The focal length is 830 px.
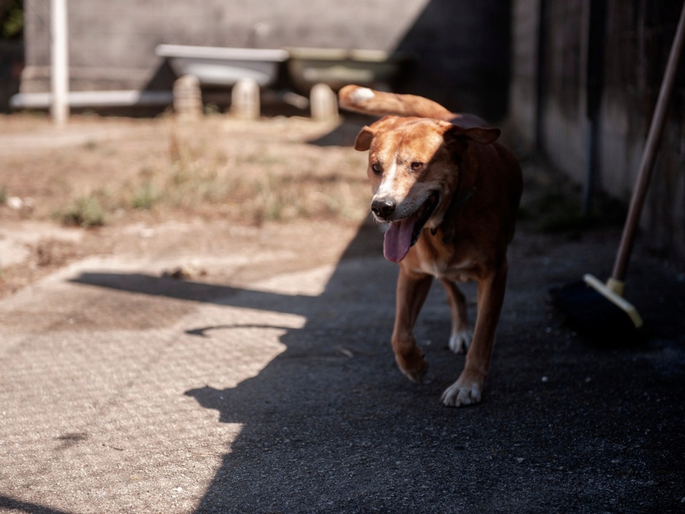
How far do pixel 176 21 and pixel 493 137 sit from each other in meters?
12.3

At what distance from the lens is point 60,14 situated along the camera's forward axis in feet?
43.2

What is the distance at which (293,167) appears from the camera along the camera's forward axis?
8.97m

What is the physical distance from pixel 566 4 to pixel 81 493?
7.41 metres

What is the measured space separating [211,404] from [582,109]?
5353 mm

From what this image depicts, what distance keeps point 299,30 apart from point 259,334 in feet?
36.1

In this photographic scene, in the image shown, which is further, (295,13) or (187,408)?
(295,13)

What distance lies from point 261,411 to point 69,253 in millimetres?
3062

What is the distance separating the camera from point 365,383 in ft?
11.9

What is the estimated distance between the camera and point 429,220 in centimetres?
327

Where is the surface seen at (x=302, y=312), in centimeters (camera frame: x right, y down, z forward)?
(-22, 32, 470)

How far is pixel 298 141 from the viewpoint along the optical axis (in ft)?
37.3

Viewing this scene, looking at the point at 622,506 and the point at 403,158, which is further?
the point at 403,158

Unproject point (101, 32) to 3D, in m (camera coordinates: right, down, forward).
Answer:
(-4.18, -3.90, 14.31)

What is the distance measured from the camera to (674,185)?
203 inches

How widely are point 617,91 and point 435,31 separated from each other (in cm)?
811

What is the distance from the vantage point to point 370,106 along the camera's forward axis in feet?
13.2

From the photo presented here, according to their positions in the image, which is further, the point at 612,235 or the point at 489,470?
the point at 612,235

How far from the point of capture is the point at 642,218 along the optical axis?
5.83 metres

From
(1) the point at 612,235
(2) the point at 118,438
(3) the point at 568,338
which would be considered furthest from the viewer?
(1) the point at 612,235

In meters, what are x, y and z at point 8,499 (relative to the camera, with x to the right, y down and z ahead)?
(-1.06, 0.77, 2.60)

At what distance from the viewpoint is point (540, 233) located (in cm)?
644

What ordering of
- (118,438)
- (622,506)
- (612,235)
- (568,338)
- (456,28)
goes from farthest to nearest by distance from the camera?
(456,28), (612,235), (568,338), (118,438), (622,506)
